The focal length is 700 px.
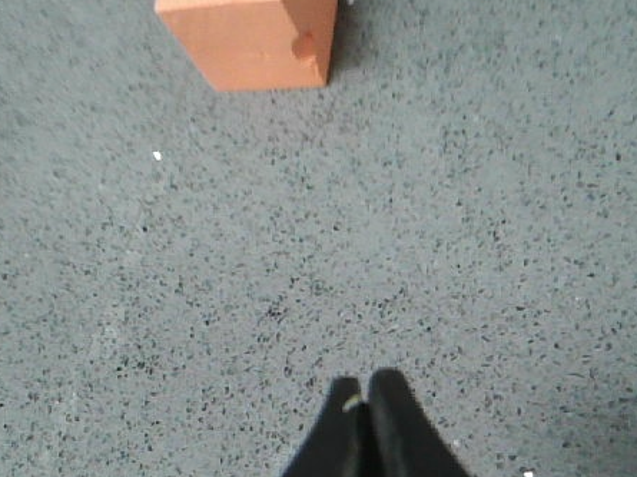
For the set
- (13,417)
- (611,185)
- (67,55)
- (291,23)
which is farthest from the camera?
(67,55)

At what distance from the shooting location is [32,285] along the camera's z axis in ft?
1.15

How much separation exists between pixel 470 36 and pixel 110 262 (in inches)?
7.91

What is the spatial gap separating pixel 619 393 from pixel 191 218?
0.661 feet

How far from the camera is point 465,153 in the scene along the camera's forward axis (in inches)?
12.10

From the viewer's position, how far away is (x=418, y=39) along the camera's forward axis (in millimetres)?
337

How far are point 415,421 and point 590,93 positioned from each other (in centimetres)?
24.6

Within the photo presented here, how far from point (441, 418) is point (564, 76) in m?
0.16

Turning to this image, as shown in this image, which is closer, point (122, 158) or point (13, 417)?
point (13, 417)

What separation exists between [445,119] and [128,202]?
15.9 cm

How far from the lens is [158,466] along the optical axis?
29.7 cm

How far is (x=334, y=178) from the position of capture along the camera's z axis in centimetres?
32.3

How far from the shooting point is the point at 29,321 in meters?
0.34

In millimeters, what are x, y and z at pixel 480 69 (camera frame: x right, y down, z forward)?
(75, -78, 321)

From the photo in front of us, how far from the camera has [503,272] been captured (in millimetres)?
282

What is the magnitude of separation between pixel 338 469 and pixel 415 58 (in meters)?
0.28

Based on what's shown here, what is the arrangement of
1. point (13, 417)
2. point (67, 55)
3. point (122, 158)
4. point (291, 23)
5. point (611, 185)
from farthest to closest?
point (67, 55), point (122, 158), point (13, 417), point (291, 23), point (611, 185)

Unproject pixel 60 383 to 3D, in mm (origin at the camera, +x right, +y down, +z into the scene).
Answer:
(-115, 65, 326)

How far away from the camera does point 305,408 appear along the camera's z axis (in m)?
0.29

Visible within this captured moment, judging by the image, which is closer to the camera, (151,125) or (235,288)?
(235,288)

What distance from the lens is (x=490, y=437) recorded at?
0.854 ft

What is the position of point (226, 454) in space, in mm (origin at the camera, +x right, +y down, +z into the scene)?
(-37, 87, 290)
